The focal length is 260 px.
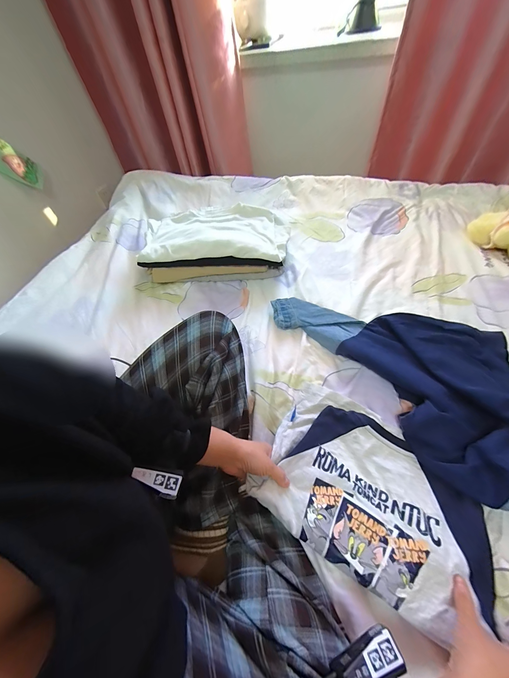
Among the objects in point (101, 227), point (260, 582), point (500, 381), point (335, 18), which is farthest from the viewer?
point (335, 18)

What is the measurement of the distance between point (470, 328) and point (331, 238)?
17.65 inches

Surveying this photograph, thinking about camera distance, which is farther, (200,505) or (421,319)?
(421,319)

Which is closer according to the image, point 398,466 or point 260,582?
point 260,582

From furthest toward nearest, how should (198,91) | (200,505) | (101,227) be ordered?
(198,91) > (101,227) > (200,505)

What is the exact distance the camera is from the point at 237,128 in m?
1.275

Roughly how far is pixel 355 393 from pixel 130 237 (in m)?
0.847

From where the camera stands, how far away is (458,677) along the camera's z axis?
26.2 cm

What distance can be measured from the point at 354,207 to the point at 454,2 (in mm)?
634

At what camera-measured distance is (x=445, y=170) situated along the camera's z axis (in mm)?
1012

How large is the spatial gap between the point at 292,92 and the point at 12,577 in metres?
1.344

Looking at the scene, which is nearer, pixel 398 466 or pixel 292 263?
pixel 398 466

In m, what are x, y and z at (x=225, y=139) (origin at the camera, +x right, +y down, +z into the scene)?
(-0.161, -1.092, 1.392)

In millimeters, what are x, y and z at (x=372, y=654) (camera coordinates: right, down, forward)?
(117, 315, 254)

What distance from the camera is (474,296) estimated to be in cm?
61.7

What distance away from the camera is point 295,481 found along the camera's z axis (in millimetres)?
419

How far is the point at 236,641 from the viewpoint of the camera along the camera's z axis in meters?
0.289

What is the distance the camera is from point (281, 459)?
0.433 meters

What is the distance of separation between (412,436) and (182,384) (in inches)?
16.28

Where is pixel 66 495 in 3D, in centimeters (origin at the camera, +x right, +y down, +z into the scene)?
(-14.3, 11.9, 19.5)

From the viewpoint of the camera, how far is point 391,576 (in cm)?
35.3

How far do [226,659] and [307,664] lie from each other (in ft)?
0.279

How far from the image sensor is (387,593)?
0.347m
